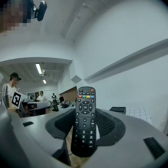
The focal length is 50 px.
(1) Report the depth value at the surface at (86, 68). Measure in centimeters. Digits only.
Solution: 115.4
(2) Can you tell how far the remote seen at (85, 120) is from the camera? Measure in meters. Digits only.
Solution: 0.089
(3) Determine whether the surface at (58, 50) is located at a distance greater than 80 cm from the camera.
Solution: yes
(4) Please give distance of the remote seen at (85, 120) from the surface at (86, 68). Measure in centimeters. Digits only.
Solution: 115.4
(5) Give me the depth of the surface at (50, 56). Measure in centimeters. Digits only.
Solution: 106.0
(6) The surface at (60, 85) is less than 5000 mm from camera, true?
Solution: yes
